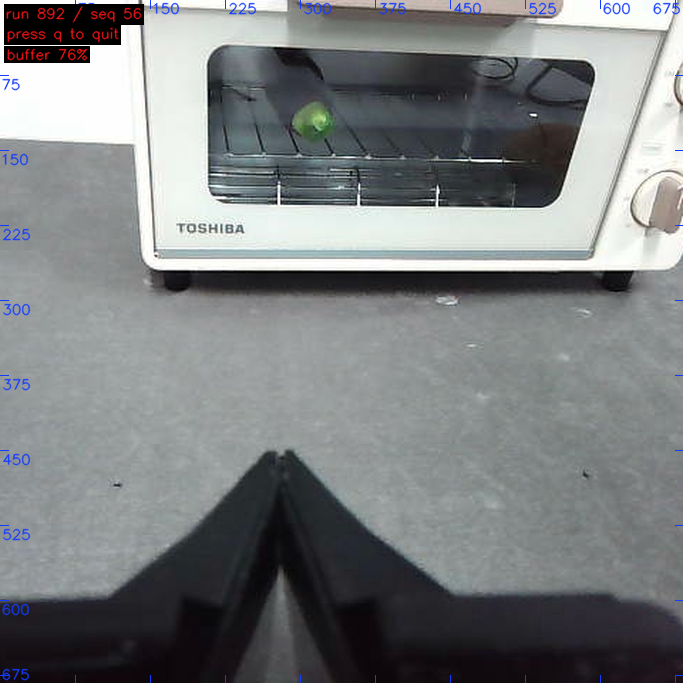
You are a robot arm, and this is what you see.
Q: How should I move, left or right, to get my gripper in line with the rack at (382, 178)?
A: right
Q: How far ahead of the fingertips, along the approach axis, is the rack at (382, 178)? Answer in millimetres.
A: 292
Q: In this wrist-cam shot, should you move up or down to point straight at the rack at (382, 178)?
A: up
